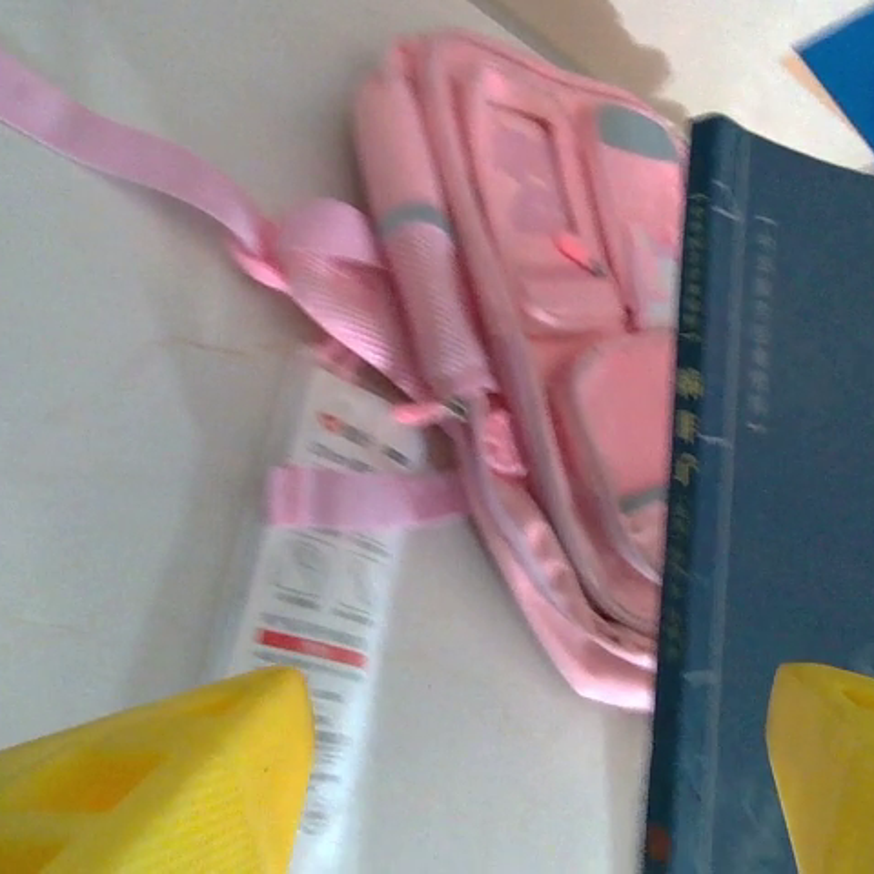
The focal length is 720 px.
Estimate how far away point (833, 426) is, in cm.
16.4
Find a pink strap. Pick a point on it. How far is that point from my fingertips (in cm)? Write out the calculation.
Where the fingertips would meet: at (540, 698), depth ≈ 9.3 cm
Pink strap: at (304, 496), depth ≈ 30.8 cm
Ahead = object depth − fingertip depth = 30.8 − 9.3 = 21.5 cm
Right of the fingertips ≈ -9.8 cm
Down from the fingertips ≈ -0.7 cm
Distance = √(ahead² + right² + down²) = √(21.5² + (-9.8)² + (-0.7)²) = 23.6 cm
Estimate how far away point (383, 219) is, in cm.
35.3
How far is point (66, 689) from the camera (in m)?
0.239
